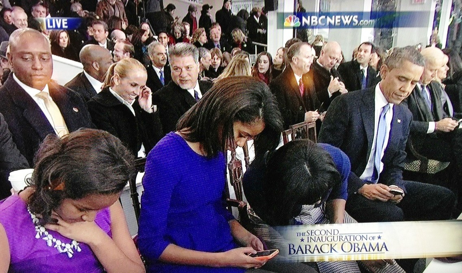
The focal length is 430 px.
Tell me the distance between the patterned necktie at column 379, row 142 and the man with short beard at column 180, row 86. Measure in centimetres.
97.5 centimetres

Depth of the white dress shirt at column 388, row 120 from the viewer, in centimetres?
200.1 centimetres

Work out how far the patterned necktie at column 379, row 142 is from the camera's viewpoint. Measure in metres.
2.030 metres

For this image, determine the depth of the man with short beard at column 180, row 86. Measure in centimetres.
190.6 centimetres

